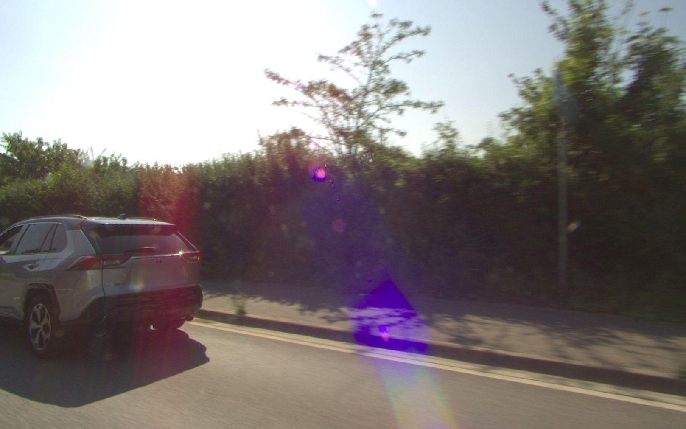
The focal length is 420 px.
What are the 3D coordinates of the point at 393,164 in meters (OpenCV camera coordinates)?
(1.10, -1.05, 9.15)

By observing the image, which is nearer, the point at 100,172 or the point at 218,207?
the point at 218,207

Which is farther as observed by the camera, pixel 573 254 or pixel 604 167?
pixel 573 254

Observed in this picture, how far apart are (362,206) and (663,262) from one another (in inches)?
212

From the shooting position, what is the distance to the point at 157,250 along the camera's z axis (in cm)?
481

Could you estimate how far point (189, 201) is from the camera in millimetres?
11857

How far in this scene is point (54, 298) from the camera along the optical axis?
483cm

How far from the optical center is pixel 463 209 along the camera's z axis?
7977mm

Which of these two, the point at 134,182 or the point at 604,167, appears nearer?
the point at 604,167

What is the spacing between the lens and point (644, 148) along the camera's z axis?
6.56 meters

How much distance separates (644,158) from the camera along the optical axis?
637 cm

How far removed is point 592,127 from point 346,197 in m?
4.88

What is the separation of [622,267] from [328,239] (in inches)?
221

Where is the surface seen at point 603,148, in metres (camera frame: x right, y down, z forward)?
(4.26, -1.04, 6.80)

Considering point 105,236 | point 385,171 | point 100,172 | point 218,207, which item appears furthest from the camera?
point 100,172

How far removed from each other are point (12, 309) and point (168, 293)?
2.43 metres

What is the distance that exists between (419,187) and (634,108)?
407 centimetres

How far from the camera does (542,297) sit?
268 inches

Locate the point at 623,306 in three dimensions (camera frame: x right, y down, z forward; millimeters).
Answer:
(4125, 1296, 6061)

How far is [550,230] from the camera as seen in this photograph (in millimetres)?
7290

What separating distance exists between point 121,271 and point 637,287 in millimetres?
7231

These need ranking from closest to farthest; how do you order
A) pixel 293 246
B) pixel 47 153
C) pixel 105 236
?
pixel 105 236, pixel 293 246, pixel 47 153

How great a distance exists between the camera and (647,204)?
257 inches
